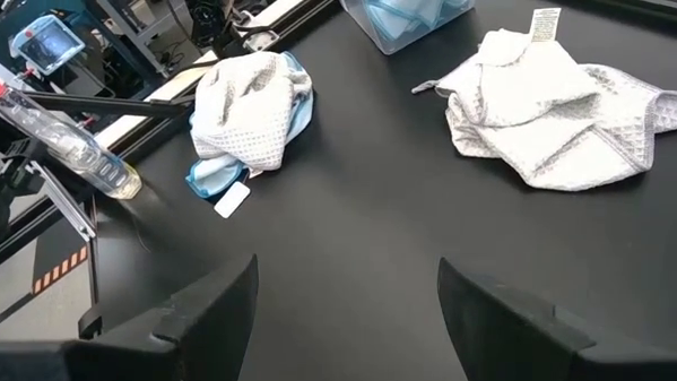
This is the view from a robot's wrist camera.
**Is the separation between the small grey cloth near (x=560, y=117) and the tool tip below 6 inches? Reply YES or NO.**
NO.

